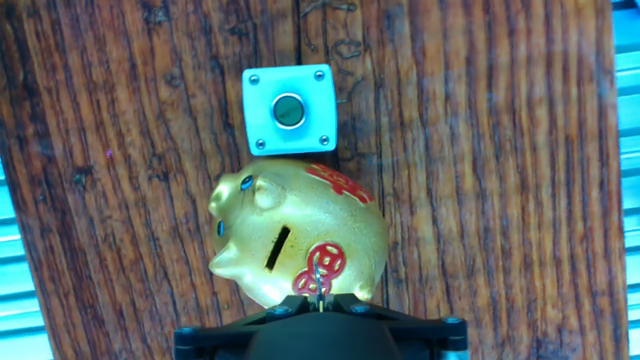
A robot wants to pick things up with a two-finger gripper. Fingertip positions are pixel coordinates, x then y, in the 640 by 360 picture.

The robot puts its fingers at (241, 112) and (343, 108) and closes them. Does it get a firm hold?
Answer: Yes

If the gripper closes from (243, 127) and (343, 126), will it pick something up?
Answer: Yes

